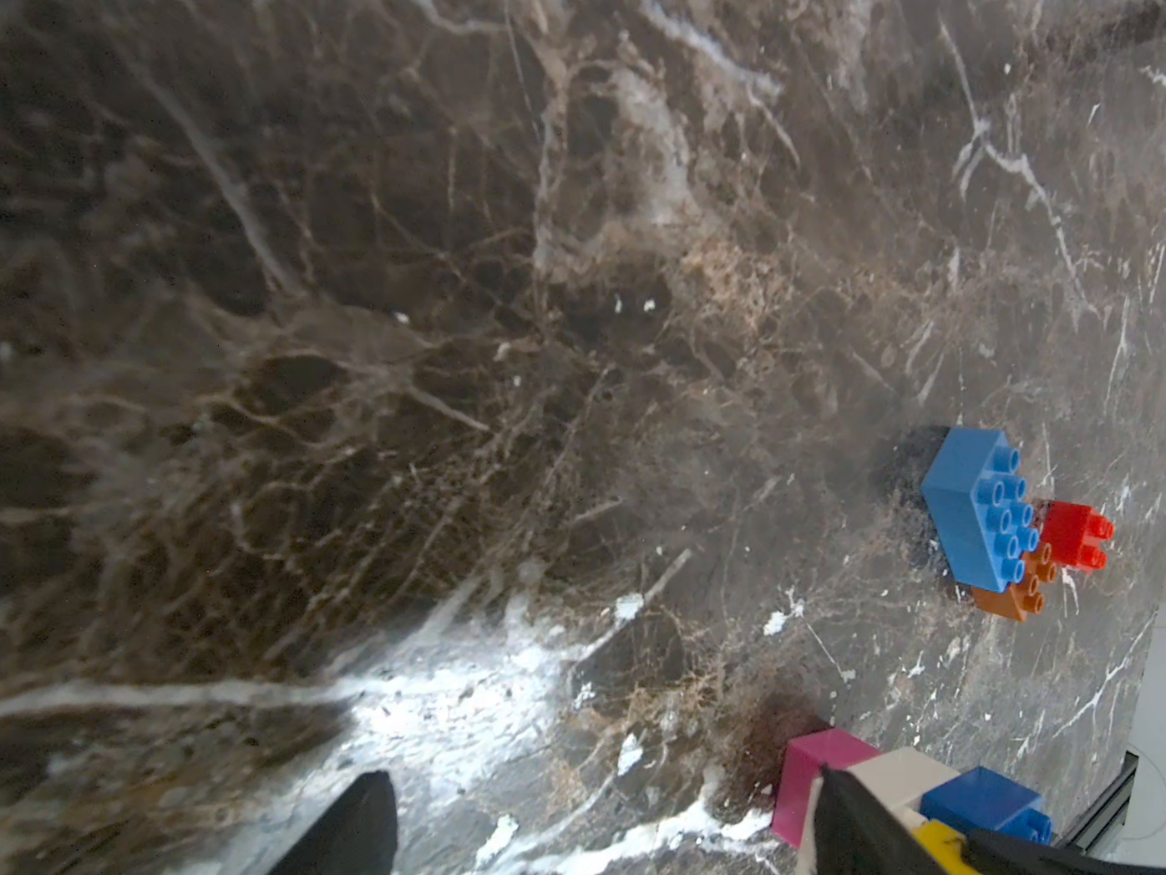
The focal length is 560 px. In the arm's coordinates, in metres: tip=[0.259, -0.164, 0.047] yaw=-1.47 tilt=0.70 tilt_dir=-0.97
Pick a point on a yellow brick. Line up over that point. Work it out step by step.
Yellow brick: at (953, 843)
Where the gripper would land: (502, 704)
Error right in the picture ≈ 0.113 m
Error up in the picture ≈ -0.054 m
Picture right, in the arm's axes = (cos(yaw), sin(yaw)) = (cos(-1.47), sin(-1.47)) = (0.101, -0.995)
Picture up, in the arm's axes = (-sin(yaw), cos(yaw)) = (0.995, 0.101)
Move = error right × picture right + error up × picture up = 0.113 × (0.101, -0.995) + (-0.054) × (0.995, 0.101) = (-0.042, -0.118) m
Target = tip + move = (0.259, -0.164) + (-0.042, -0.118) = (0.217, -0.282) m
Distance to move = √((-0.042)² + (-0.118)²) = 0.125 m
Lined up before the move (within 0.02 m)? 0.125 ≥ 0.02, so no
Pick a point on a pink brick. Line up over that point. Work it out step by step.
Pink brick: at (830, 749)
Where the gripper would land: (502, 704)
Error right in the picture ≈ 0.119 m
Error up in the picture ≈ -0.050 m
Picture right, in the arm's axes = (cos(yaw), sin(yaw)) = (cos(-1.47), sin(-1.47)) = (0.101, -0.995)
Picture up, in the arm's axes = (-sin(yaw), cos(yaw)) = (0.995, 0.101)
Move = error right × picture right + error up × picture up = 0.119 × (0.101, -0.995) + (-0.050) × (0.995, 0.101) = (-0.038, -0.123) m
Target = tip + move = (0.259, -0.164) + (-0.038, -0.123) = (0.221, -0.287) m
Distance to move = √((-0.038)² + (-0.123)²) = 0.129 m
Lined up before the move (within 0.02 m)? 0.129 ≥ 0.02, so no
